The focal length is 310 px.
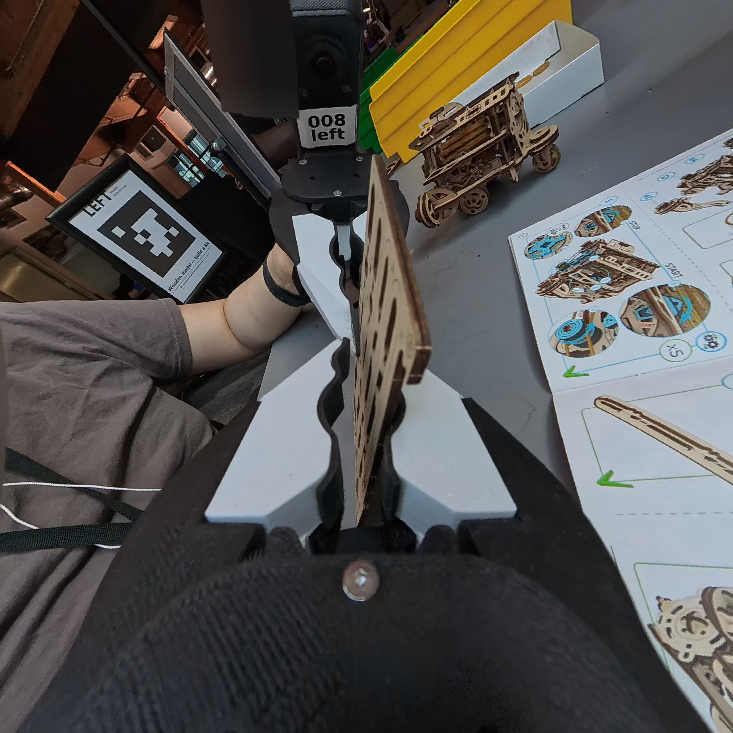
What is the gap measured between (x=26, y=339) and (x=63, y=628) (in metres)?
0.268

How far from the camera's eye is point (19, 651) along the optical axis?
0.206 metres

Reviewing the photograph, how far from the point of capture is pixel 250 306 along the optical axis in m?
0.404

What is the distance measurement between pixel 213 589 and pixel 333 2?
0.227 meters

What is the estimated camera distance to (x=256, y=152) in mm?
683

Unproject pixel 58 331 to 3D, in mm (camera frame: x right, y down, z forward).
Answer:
(-334, -38, 334)

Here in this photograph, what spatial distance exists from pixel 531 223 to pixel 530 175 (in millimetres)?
75

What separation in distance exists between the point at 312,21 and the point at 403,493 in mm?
211

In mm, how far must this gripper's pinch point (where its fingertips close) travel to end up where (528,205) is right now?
214

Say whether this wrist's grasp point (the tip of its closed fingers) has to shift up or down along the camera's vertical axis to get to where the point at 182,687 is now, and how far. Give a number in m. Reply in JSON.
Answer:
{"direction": "down", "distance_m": 0.055}

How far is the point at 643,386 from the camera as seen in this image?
0.133m

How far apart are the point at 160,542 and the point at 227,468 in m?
0.018

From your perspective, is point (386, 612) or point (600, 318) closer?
point (386, 612)

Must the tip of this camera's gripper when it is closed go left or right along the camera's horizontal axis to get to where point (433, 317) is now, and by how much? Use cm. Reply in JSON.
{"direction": "right", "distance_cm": 5.7}

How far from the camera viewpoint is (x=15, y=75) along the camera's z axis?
3.557 meters

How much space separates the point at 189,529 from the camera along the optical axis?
0.062 metres

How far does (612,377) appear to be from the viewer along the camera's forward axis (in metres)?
0.145

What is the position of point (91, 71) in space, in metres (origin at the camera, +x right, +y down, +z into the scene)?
(-3.306, -3.535, 3.691)

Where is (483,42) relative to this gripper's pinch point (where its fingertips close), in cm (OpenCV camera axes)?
(16.1, -42.8, 26.6)

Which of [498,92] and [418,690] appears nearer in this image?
[418,690]

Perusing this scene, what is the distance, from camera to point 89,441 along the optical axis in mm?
297

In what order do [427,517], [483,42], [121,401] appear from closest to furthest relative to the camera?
[427,517] < [121,401] < [483,42]

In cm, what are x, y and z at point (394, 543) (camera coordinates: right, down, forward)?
(1.4, 8.8, 15.3)

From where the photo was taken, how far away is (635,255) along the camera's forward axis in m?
0.168

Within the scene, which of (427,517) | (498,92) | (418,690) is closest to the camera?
(418,690)

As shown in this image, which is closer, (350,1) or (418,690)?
(418,690)

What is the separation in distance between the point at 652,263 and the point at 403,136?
472 mm
